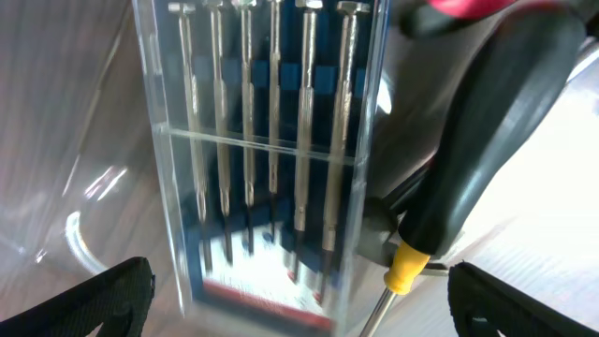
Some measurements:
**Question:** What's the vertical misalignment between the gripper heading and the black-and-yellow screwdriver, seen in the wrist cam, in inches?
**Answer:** Up 2.4 inches.

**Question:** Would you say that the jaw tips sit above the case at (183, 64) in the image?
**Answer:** No.

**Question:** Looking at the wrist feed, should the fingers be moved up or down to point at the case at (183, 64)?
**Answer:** Up.

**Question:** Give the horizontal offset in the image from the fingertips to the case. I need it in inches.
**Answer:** Left 1.6 inches.

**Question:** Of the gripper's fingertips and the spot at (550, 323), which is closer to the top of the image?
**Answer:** The gripper's fingertips.

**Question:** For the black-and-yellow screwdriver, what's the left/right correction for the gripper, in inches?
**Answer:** Right 2.3 inches.

